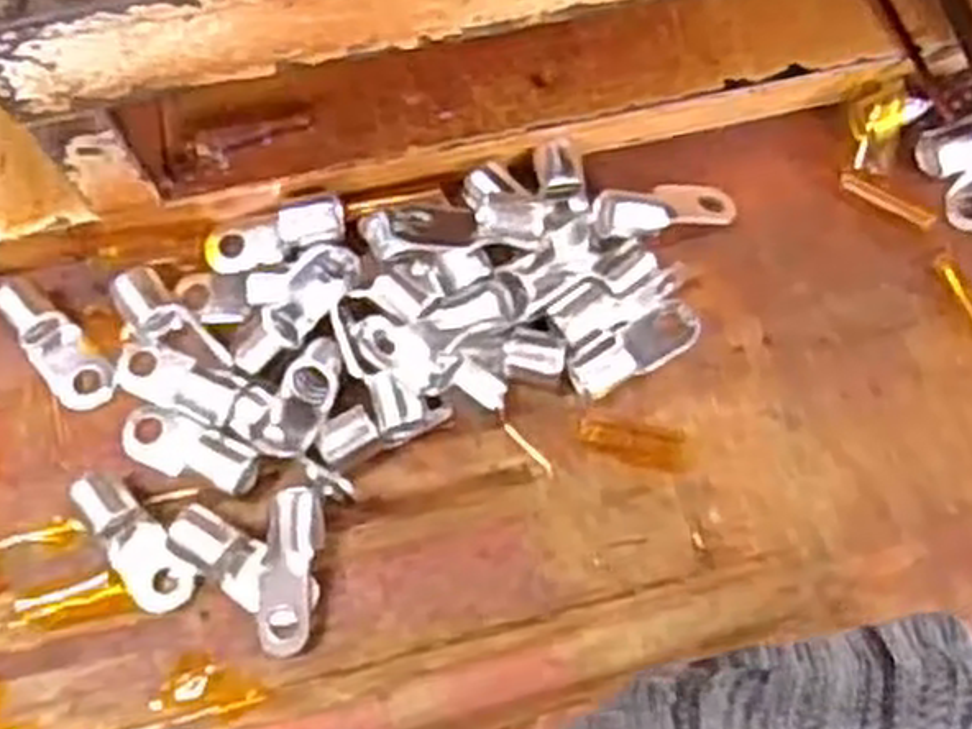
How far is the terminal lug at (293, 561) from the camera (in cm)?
24.9
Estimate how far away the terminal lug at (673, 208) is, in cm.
28.2
